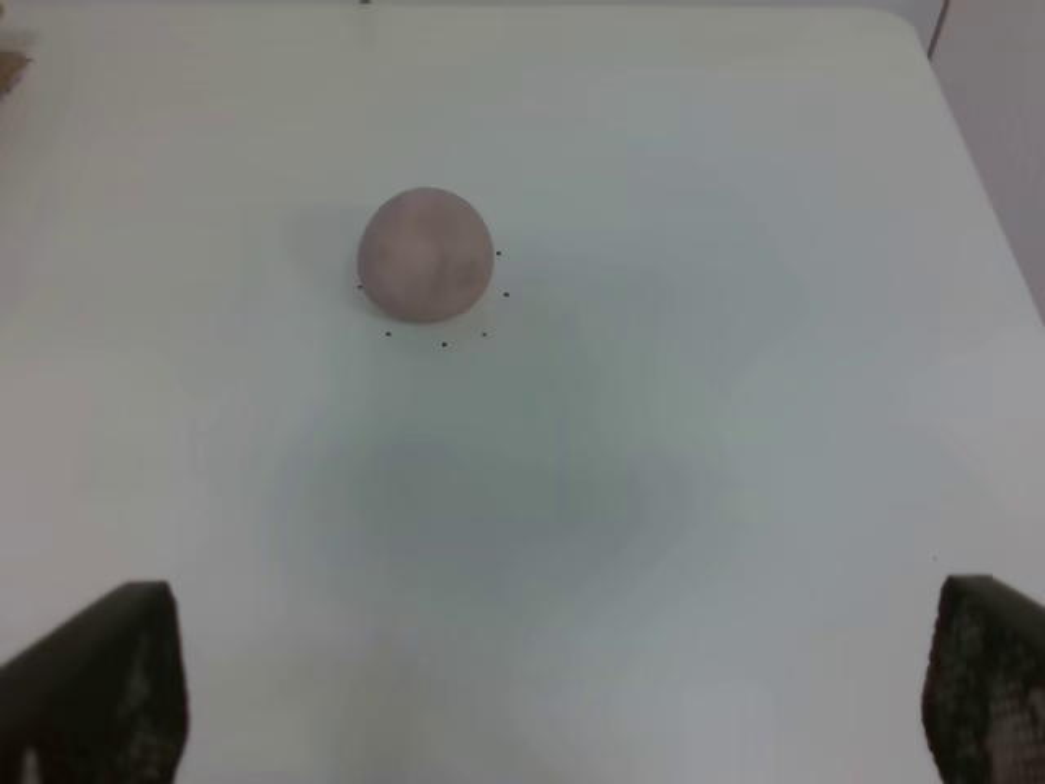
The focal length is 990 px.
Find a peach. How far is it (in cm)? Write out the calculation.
Position in the image: (426, 249)
Edges: (358, 255), (493, 255)
Apparent size = 493 - 358 = 135 px
Actual size: about 6.5 cm
Distance from the camera = focal length * actual size / apparent size = 990 * 6.5 / 135 = 47.7 cm
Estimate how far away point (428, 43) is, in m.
0.655
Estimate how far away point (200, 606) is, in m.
0.390
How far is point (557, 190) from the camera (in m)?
0.564
